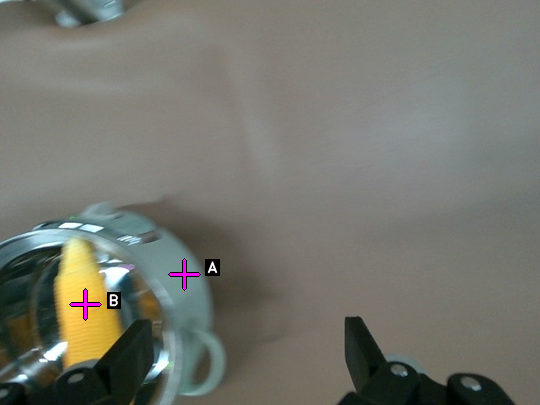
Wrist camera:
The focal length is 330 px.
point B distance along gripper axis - 12.0 centimetres
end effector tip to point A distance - 23.2 centimetres
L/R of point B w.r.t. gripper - Left
